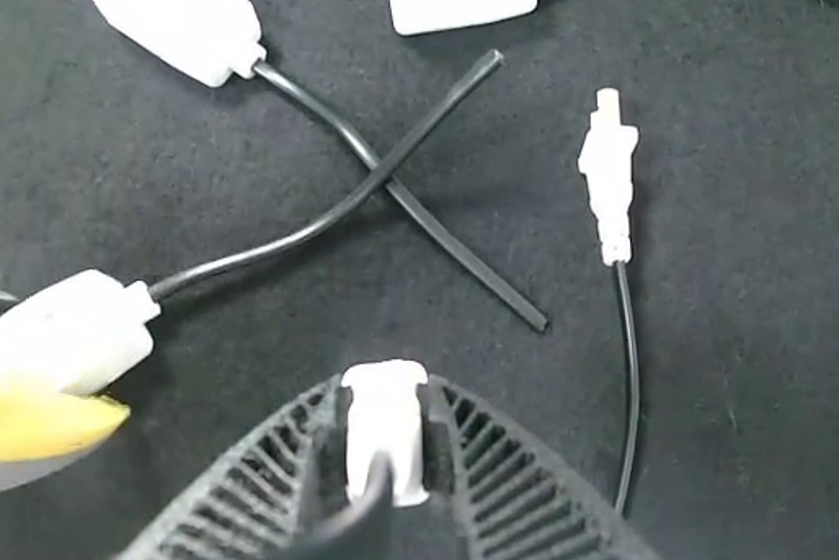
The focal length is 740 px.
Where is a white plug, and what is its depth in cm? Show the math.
Location: (604, 160)
Opposite edges: (602, 251), (611, 88)
Apparent span = √((611 - 602)² + (251 - 88)²) = 163 px
Actual span ≈ 5.0 cm
Distance from the camera = focal length · actual span / apparent span = 740 · 5.0 / 163 = 22.7 cm
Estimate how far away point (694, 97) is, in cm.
24.1
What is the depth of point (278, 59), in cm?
25.5
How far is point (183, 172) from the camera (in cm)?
24.6
